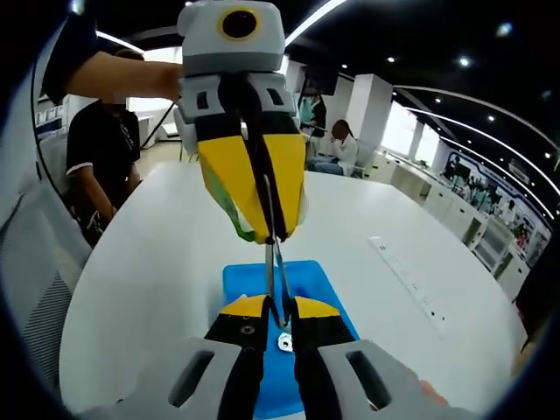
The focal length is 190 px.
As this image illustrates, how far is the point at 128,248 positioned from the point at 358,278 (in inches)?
15.85

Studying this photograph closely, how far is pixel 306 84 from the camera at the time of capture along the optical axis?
1.51 meters

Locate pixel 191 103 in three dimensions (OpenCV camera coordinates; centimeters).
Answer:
(-5.3, -6.5, 8.6)

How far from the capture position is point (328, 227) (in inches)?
16.50

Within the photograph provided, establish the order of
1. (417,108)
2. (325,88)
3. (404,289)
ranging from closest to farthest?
(404,289)
(325,88)
(417,108)

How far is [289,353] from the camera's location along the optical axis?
16.5cm

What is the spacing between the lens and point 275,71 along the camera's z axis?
0.385ft

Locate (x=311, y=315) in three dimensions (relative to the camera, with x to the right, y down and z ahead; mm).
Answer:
(15, 51, 82)

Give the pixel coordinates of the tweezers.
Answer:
(269, 269)

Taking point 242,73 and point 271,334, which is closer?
point 242,73

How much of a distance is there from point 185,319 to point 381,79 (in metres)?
4.65

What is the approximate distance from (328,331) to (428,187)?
333.9 centimetres

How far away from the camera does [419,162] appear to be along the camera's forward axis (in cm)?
404.6

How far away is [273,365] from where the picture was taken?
0.15 m

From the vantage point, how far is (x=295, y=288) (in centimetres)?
24.7

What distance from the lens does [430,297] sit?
0.846 feet

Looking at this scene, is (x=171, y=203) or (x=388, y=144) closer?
(x=171, y=203)

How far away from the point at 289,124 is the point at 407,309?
1.096 ft
